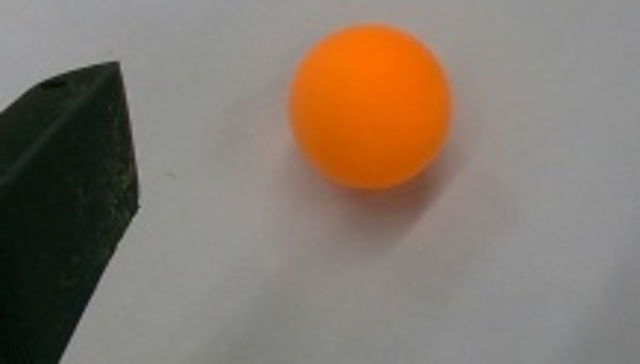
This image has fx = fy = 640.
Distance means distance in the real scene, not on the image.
(1) How far off is the spot at pixel column 303, row 113 from the spot at pixel column 441, row 262? Round it. Say it as you would aloud.
Solution: five centimetres
(2) In this picture, how far from the camera is the spot at pixel column 127, row 321? Round it. Say it as you would aloud.
Solution: fifteen centimetres
(3) What depth does the camera see the spot at pixel column 391, row 303 at? Round it. Say it as you would aloud.
Solution: sixteen centimetres
(4) What depth does the camera see the spot at pixel column 303, row 113 at? Round it. Say it as you would aloud.
Solution: fifteen centimetres
(5) Does the spot at pixel column 24, row 253 lie beyond 11 centimetres of the camera?
Solution: no
(6) What's the extra depth of the spot at pixel column 391, row 295 beyond the spot at pixel column 71, row 77? Round it. Say it as you would aloud.
Solution: six centimetres
